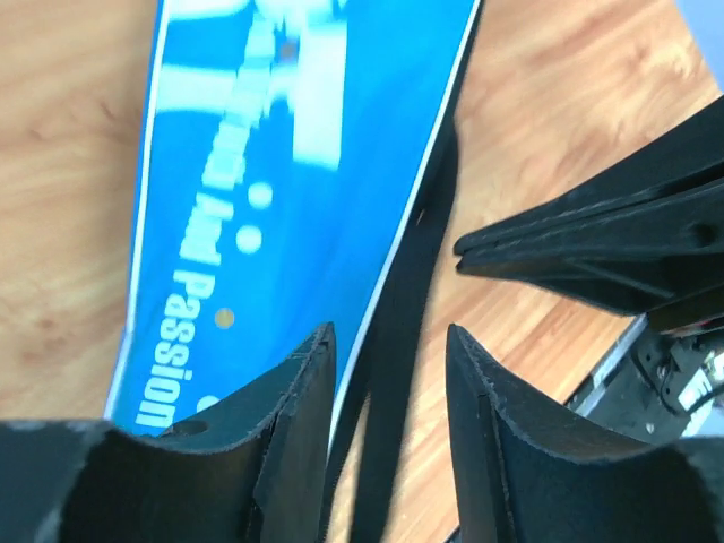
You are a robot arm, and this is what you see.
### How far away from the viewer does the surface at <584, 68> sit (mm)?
About 471 mm.

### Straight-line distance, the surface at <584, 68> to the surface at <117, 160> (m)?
About 0.426 m.

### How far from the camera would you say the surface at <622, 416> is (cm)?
About 42.6 cm.

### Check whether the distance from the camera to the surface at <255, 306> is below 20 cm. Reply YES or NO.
NO.

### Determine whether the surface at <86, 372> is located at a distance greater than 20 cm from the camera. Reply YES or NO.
YES.

